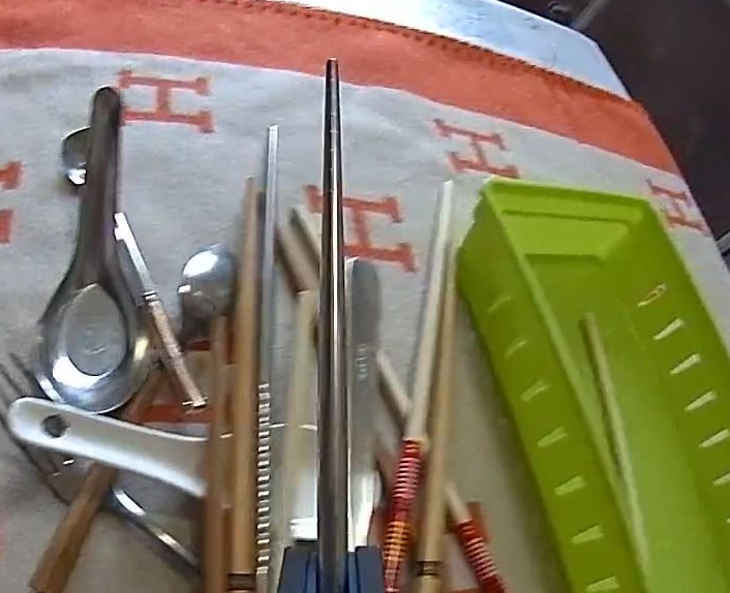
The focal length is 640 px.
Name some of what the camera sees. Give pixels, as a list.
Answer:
- metal chopstick (330, 322)

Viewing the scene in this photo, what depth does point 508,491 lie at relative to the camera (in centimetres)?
24.2

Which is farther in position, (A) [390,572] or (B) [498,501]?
(B) [498,501]

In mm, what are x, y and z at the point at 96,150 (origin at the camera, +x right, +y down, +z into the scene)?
(-100, -58, 222)

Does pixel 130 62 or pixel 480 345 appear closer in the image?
pixel 480 345

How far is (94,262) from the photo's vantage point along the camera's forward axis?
0.220 m

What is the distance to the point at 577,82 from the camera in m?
0.461

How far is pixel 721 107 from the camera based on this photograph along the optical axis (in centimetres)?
78.0

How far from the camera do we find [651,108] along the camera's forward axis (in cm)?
90.4

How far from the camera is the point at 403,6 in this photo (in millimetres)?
437

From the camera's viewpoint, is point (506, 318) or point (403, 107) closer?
point (506, 318)

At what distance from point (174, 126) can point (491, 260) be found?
6.19 inches

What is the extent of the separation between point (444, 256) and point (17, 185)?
0.627ft

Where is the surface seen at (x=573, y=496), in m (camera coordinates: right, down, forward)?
(0.080, 0.074, 0.224)

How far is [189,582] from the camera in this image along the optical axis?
0.590ft

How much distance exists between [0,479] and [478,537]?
0.170 meters

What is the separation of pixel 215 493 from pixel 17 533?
6.7cm

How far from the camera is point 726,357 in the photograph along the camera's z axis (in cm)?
27.5
